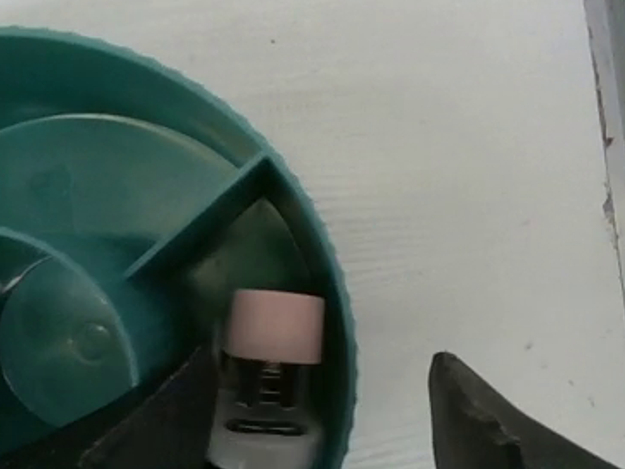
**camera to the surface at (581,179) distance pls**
25.9 centimeters

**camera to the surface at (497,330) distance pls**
25.3 centimeters

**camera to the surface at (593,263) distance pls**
25.7 centimeters

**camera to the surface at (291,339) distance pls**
15.6 centimeters

